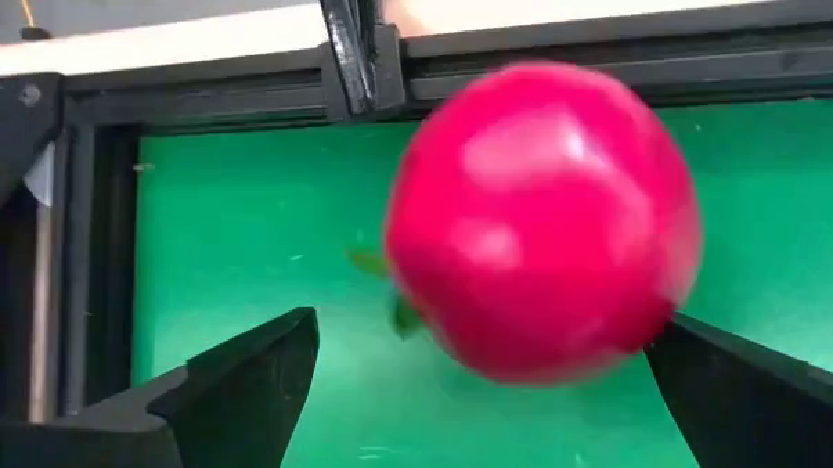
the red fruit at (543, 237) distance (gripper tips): 0.04m.
